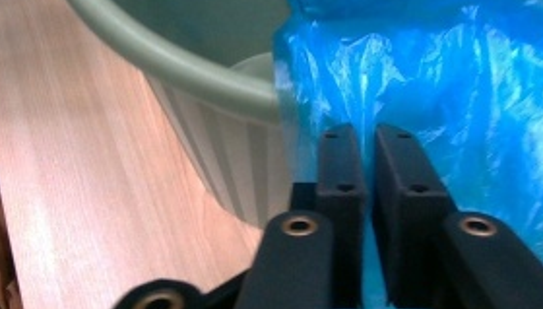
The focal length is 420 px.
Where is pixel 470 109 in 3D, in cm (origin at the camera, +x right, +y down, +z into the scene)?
(5.2, -1.2, 10.3)

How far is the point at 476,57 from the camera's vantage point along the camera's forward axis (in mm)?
106

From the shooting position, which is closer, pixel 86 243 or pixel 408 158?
pixel 408 158

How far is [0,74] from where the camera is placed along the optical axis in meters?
0.362

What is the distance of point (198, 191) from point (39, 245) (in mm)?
106

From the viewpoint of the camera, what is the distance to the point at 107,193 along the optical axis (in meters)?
0.315

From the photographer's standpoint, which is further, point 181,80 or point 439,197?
point 181,80

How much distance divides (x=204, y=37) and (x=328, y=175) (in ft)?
0.858

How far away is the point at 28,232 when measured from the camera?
11.83 inches

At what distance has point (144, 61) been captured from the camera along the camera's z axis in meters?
0.125

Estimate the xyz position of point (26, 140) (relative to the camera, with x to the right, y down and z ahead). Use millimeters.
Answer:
(-179, -11, 334)

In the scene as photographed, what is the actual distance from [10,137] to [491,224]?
1.159ft

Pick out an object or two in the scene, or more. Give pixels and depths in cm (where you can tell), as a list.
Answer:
- bucket [163, 55]: 12.3 cm
- bag [493, 133]

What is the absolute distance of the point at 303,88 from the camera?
4.24 inches

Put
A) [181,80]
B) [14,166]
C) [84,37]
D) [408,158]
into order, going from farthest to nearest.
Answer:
[84,37] → [14,166] → [181,80] → [408,158]

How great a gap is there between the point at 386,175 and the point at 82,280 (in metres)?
0.260

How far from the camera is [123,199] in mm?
313

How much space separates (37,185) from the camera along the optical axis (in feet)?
1.039
